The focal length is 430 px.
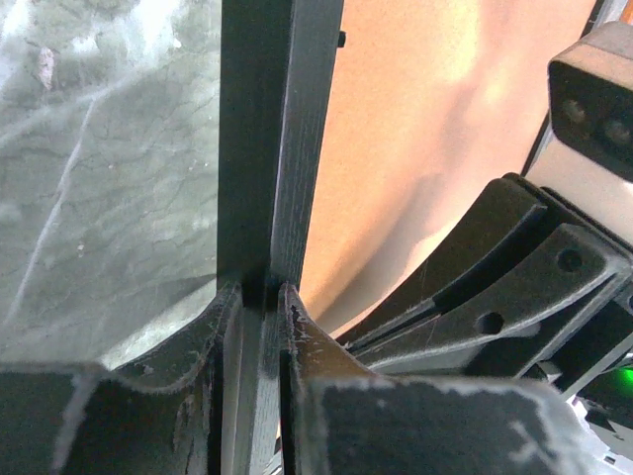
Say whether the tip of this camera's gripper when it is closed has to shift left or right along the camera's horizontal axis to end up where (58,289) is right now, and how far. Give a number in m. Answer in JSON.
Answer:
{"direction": "left", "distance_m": 0.048}

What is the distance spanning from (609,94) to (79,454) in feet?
0.561

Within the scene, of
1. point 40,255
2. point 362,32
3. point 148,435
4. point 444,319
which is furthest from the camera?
point 444,319

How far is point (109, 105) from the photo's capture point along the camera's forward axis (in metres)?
0.096

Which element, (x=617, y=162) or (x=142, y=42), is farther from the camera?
(x=617, y=162)

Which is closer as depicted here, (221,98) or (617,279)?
(221,98)

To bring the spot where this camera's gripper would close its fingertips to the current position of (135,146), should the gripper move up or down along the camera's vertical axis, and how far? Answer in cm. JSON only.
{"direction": "up", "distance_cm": 4.2}

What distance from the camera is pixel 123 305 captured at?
0.126 meters

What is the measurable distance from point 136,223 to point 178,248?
0.020 metres

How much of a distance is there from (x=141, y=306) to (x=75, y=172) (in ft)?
0.171

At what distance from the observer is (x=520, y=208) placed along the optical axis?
0.552ft

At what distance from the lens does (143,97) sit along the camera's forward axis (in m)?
0.102

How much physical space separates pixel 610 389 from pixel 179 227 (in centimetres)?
25.1

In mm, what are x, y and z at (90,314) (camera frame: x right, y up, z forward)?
(-65, -22, 118)

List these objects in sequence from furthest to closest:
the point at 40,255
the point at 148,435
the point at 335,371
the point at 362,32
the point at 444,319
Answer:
the point at 444,319
the point at 362,32
the point at 40,255
the point at 335,371
the point at 148,435

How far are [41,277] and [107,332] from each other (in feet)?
0.105

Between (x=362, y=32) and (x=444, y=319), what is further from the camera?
(x=444, y=319)

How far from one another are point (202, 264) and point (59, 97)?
7.4 centimetres

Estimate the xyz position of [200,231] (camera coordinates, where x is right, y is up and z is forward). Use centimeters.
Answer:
(-3.9, 0.2, 13.8)

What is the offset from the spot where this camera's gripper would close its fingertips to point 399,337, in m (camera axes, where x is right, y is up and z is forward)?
(0.051, -0.020, 0.018)

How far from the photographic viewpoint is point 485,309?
160 millimetres

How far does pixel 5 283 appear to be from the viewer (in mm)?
94

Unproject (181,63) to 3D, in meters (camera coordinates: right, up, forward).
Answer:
(-0.035, 0.044, 0.106)

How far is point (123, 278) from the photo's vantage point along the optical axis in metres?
0.121

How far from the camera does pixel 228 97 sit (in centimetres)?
11.3

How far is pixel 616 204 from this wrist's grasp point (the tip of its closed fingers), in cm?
13.3

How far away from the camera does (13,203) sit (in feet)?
0.289
